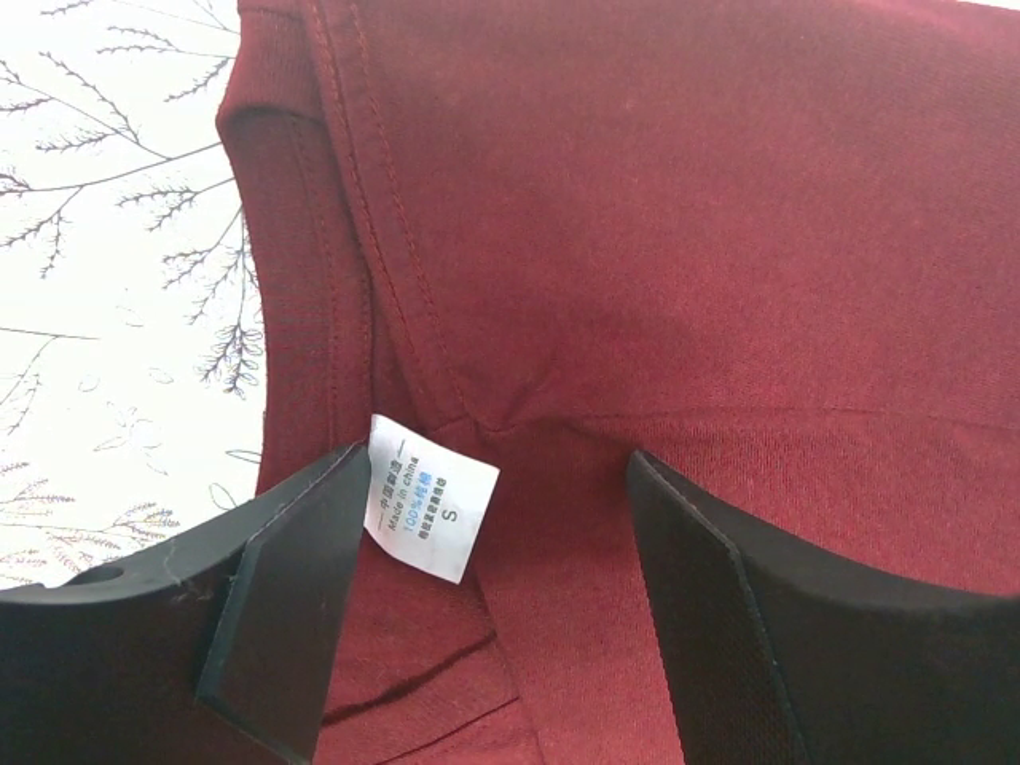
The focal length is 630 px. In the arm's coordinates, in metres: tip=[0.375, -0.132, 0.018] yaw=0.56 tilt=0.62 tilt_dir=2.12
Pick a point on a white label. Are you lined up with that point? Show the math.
White label: pixel (431, 493)
Spot straight below the gripper: (491, 463)
Error right in the picture ~ -0.014 m
Error up in the picture ~ -0.007 m
Picture right, in the arm's axes = (cos(yaw), sin(yaw)) = (cos(0.56), sin(0.56)) = (0.847, 0.531)
Picture up, in the arm's axes = (-sin(yaw), cos(yaw)) = (-0.531, 0.847)
Move = error right * picture right + error up * picture up = -0.014 * (0.847, 0.531) + (-0.007) * (-0.531, 0.847) = (-0.008, -0.013) m
Goal = tip + move = (0.375, -0.132) + (-0.008, -0.013) = (0.367, -0.145) m
Length of the move = sqrt((-0.008)**2 + (-0.013)**2) = 0.015 m
Lined up (within 0.02 m)? 0.015 < 0.02, so yes
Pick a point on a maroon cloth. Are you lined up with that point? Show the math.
Maroon cloth: pixel (564, 235)
Spot straight below the gripper: (491, 463)
Error right in the picture ~ 0.015 m
Error up in the picture ~ 0.053 m
Picture right, in the arm's axes = (cos(yaw), sin(yaw)) = (cos(0.56), sin(0.56)) = (0.847, 0.531)
Picture up, in the arm's axes = (-sin(yaw), cos(yaw)) = (-0.531, 0.847)
Move = error right * picture right + error up * picture up = 0.015 * (0.847, 0.531) + 0.053 * (-0.531, 0.847) = (-0.015, 0.053) m
Goal = tip + move = (0.375, -0.132) + (-0.015, 0.053) = (0.360, -0.079) m
Length of the move = sqrt((-0.015)**2 + 0.053**2) = 0.055 m
Lined up (within 0.02 m)? 0.055 >= 0.02, so no
